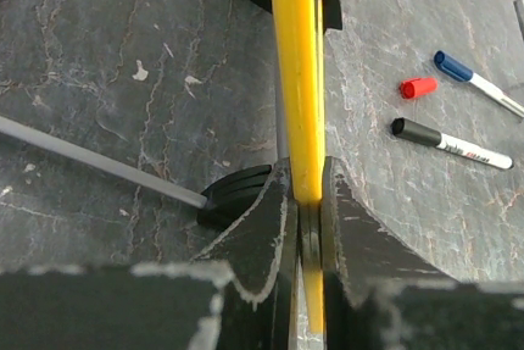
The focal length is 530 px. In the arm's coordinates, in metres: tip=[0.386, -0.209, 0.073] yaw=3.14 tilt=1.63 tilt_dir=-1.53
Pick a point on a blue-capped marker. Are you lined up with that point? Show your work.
Blue-capped marker: pixel (449, 64)
Where the gripper would land if lowered straight down: (197, 260)
Error right in the image ≈ 0.194 m
Error up in the image ≈ 0.237 m
Image right, in the arm's axes = (cos(yaw), sin(yaw)) = (cos(3.14), sin(3.14)) = (-1.000, 0.002)
Image up, in the arm's axes = (-sin(yaw), cos(yaw)) = (-0.002, -1.000)
Move = error right * image right + error up * image up = 0.194 * (-1.000, 0.002) + 0.237 * (-0.002, -1.000) = (-0.194, -0.237) m
Goal = tip + move = (0.386, -0.209) + (-0.194, -0.237) = (0.192, -0.446) m
Length of the move = sqrt((-0.194)^2 + (-0.237)^2) = 0.306 m
Lined up (within 0.02 m)? 0.306 >= 0.02, so no
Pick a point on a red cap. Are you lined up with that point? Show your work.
Red cap: pixel (416, 87)
Where the gripper would land if lowered straight down: (197, 260)
Error right in the image ≈ 0.140 m
Error up in the image ≈ 0.173 m
Image right, in the arm's axes = (cos(yaw), sin(yaw)) = (cos(3.14), sin(3.14)) = (-1.000, 0.002)
Image up, in the arm's axes = (-sin(yaw), cos(yaw)) = (-0.002, -1.000)
Move = error right * image right + error up * image up = 0.140 * (-1.000, 0.002) + 0.173 * (-0.002, -1.000) = (-0.140, -0.173) m
Goal = tip + move = (0.386, -0.209) + (-0.140, -0.173) = (0.246, -0.382) m
Length of the move = sqrt((-0.140)^2 + (-0.173)^2) = 0.223 m
Lined up (within 0.02 m)? 0.223 >= 0.02, so no
